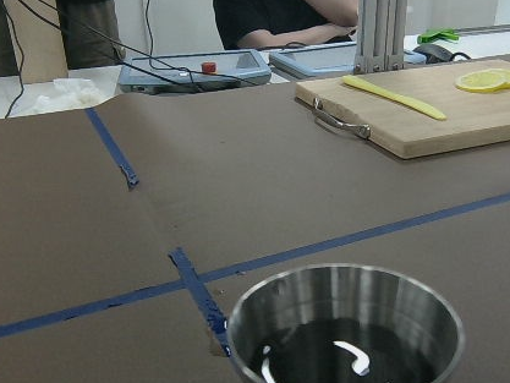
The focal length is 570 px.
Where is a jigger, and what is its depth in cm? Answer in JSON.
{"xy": [346, 349], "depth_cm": 19.8}
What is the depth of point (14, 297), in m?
0.332
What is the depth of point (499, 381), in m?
0.271
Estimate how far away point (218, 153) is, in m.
0.536
